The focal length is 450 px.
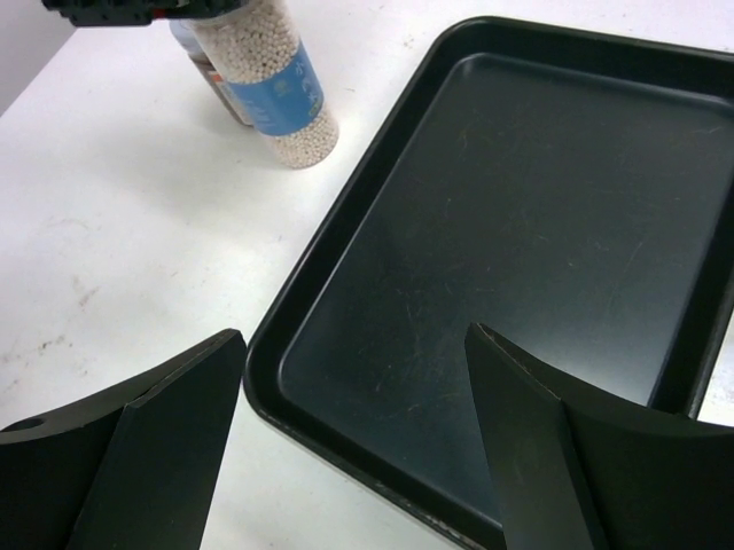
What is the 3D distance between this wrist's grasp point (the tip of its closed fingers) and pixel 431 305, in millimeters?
154

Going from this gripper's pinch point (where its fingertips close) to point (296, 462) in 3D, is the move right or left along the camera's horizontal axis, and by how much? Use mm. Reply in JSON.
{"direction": "left", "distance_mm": 40}

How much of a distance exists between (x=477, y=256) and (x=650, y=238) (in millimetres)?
106

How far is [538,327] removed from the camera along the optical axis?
0.274m

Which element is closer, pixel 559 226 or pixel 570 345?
pixel 570 345

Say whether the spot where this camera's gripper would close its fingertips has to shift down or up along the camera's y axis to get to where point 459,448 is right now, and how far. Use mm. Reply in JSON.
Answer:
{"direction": "down", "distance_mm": 78}

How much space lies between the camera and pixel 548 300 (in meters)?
0.279

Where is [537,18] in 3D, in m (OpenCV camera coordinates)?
(0.139, -0.215, 0.369)

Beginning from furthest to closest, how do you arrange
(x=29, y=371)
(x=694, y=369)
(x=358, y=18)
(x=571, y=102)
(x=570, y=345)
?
(x=358, y=18) → (x=29, y=371) → (x=571, y=102) → (x=570, y=345) → (x=694, y=369)

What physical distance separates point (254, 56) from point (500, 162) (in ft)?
0.592

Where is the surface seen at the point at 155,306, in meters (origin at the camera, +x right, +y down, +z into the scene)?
(-0.168, 0.021, 0.352)

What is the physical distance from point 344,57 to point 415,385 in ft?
0.984

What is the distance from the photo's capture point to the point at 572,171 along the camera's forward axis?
1.013 feet

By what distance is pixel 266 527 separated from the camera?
0.882 ft

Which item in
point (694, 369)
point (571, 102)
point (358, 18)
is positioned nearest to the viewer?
point (694, 369)

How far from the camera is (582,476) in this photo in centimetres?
6.9

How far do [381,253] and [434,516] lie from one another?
168 millimetres

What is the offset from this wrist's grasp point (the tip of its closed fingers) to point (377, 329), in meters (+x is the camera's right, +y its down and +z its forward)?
(0.011, 0.014, 0.150)

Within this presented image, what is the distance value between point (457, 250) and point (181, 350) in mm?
212

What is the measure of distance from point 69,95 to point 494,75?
0.454 meters

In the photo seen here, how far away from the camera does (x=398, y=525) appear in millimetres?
252

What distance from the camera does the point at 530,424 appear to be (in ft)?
0.299

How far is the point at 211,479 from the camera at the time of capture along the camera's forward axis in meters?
0.117

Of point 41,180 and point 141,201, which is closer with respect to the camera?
point 141,201

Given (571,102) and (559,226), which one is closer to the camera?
(559,226)

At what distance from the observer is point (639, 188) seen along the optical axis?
293 millimetres

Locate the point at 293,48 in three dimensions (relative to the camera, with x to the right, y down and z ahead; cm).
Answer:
(-4.8, -14.5, 28.2)
